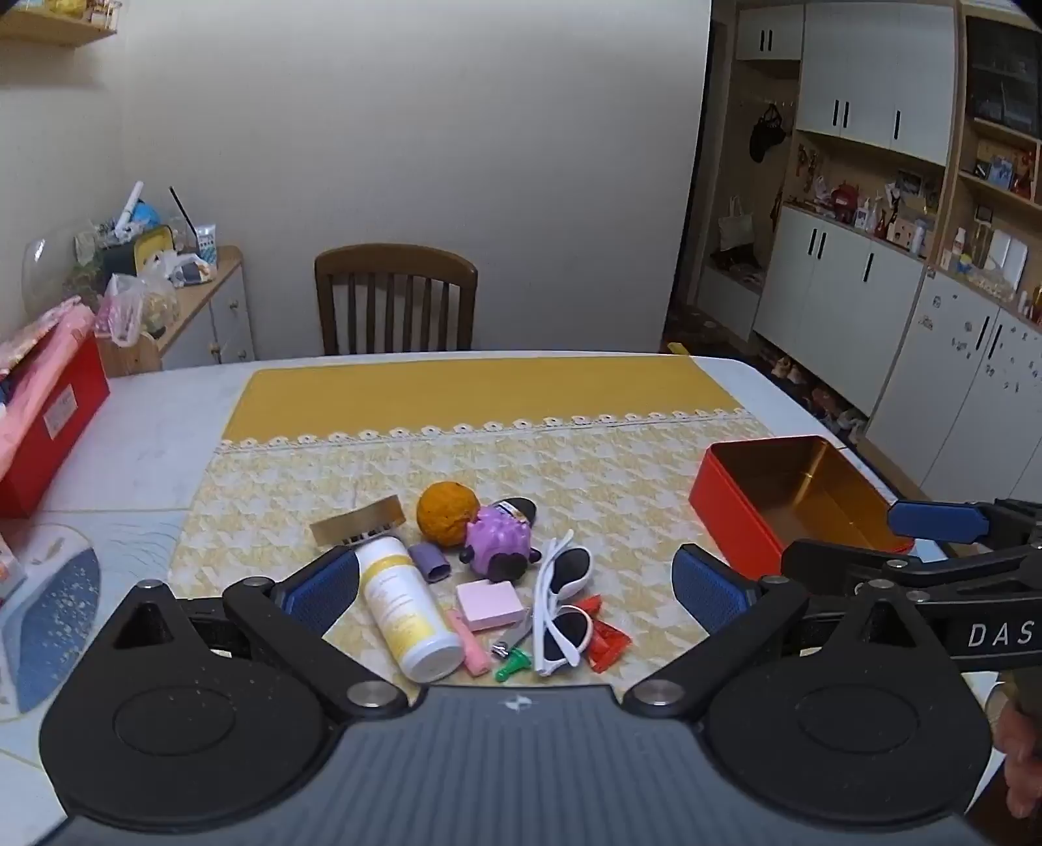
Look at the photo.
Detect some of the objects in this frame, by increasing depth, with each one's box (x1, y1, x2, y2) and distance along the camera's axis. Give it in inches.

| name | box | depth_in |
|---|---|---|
| pink tube | [445, 610, 492, 677] | 11.8 |
| white yellow canister | [355, 536, 464, 684] | 11.9 |
| green plastic toy | [495, 648, 532, 683] | 12.1 |
| white sunglasses | [533, 530, 593, 677] | 12.4 |
| red plastic wrapper | [586, 620, 632, 674] | 12.5 |
| pink box | [457, 580, 525, 631] | 13.4 |
| brown cardboard piece | [311, 495, 406, 547] | 13.7 |
| purple toy | [460, 504, 540, 582] | 14.1 |
| orange fruit | [417, 481, 480, 548] | 14.8 |
| red box | [689, 437, 914, 580] | 18.9 |
| wooden chair | [315, 243, 477, 355] | 45.1 |

